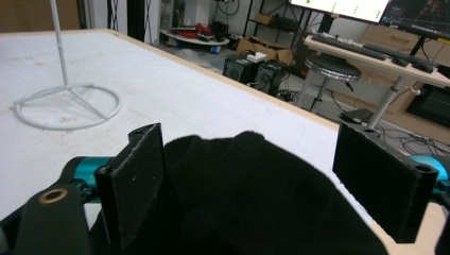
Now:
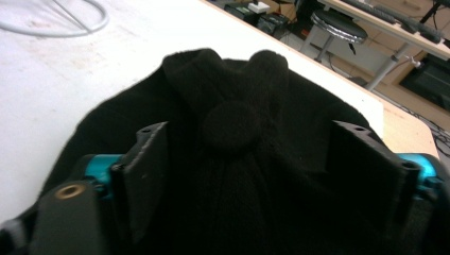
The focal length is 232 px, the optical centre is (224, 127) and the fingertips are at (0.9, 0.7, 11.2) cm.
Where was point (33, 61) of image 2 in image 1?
[63, 153]
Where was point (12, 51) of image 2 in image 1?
[48, 147]
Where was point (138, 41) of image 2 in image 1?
[146, 121]
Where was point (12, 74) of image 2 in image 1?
[47, 168]
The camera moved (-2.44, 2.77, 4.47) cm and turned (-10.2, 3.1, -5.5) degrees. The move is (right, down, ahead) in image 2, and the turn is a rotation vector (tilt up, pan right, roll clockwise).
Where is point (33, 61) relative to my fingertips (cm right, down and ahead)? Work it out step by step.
Match in image 1: (63, 153)
Lens distortion: small
Without the rotation = (63, 153) rotated by (10.2, -3.1, 5.5) degrees = (44, 95)
Disparity in y = 95 - 61 = 34 px
Pixels from centre = 95 - 127 = -32 px
Depth = (focal length * move down - pixels from centre * move ahead) / disparity = (232 * 2.77 - (-32) * 4.47) / 34 = (642.64 - (-143.04)) / 34 = 785.68 / 34 = 23.1 cm
Right of the camera ≈ -19.3 cm
Down from the camera ≈ -6.7 cm
From the fingertips = (right, down, depth) - fingertips = (-19.3, -6.7, 23.1) - (0.9, 0.7, 11.2) = (-20.2, -7.4, 11.9) cm
Would the fingertips close on that exact spot? no
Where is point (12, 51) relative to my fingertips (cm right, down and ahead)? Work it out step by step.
Match in image 1: (48, 147)
Lens distortion: small
Without the rotation = (48, 147) rotated by (10.2, -3.1, 5.5) degrees = (27, 87)
Disparity in y = 87 - 51 = 36 px
Pixels from centre = 87 - 127 = -40 px
Depth = (focal length * move down - pixels from centre * move ahead) / disparity = (232 * 2.77 - (-40) * 4.47) / 36 = (642.64 - (-178.8)) / 36 = 821.44 / 36 = 22.8 cm
Right of the camera ≈ -21.1 cm
Down from the camera ≈ -7.5 cm
From the fingertips = (right, down, depth) - fingertips = (-21.1, -7.5, 22.8) - (0.9, 0.7, 11.2) = (-22.0, -8.2, 11.6) cm
Would the fingertips close on that exact spot? no
